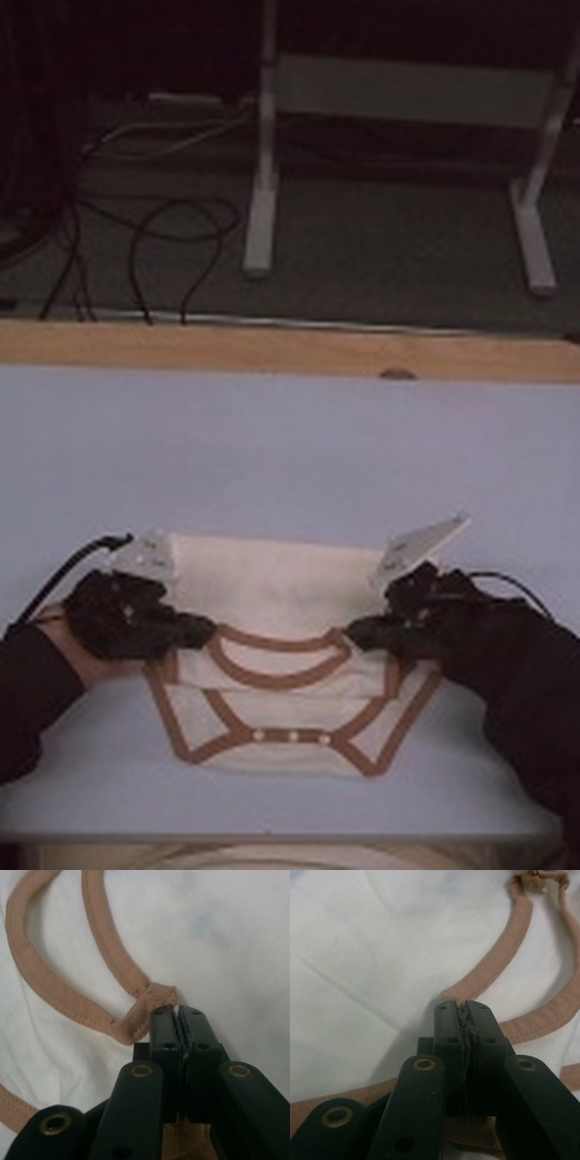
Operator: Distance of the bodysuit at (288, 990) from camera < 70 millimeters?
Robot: No
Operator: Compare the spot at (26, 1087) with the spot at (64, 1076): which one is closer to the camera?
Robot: spot at (64, 1076)
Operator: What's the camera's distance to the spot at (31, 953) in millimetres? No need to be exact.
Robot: 121
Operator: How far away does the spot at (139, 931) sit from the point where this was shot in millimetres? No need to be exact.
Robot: 142
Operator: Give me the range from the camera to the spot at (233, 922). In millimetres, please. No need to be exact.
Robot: 137
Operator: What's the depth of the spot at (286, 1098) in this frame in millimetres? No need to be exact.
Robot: 108
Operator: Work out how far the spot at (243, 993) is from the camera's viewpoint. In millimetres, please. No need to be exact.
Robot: 125
